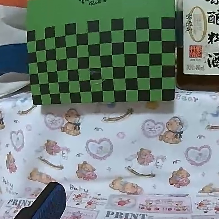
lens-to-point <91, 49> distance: 0.230 metres
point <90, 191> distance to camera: 0.305 metres
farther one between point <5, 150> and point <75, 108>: point <5, 150>
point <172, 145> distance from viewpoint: 0.267 metres
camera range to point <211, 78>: 0.264 metres
